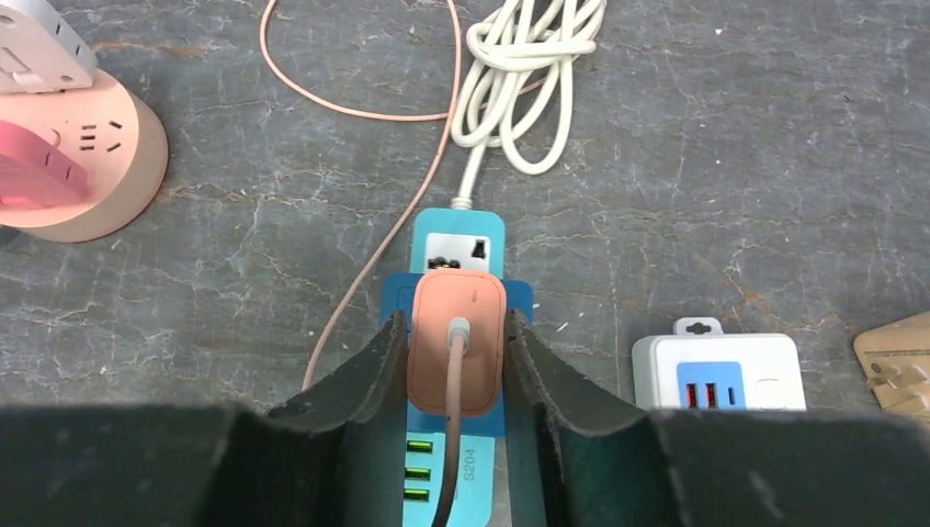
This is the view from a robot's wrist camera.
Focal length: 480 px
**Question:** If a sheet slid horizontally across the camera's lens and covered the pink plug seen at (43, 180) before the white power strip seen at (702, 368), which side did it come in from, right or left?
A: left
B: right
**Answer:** A: left

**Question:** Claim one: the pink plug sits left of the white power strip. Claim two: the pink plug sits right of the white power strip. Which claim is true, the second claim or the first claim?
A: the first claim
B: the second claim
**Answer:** A: the first claim

